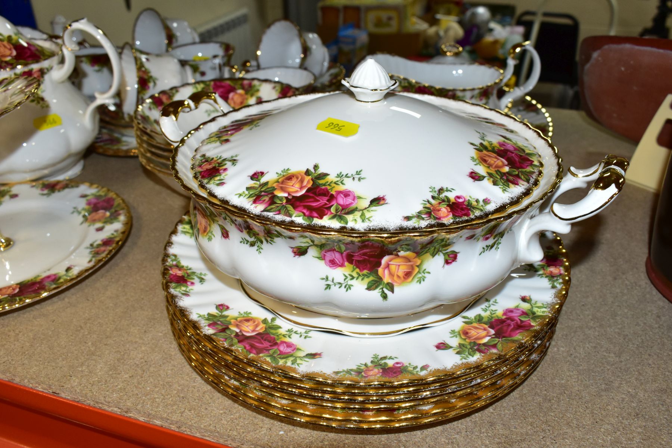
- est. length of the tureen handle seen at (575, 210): 8.5 cm.
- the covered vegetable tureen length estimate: 26.3 cm.
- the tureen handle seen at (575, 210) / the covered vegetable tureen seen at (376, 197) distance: 11.5 cm.
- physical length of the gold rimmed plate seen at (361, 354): 24.1 cm.
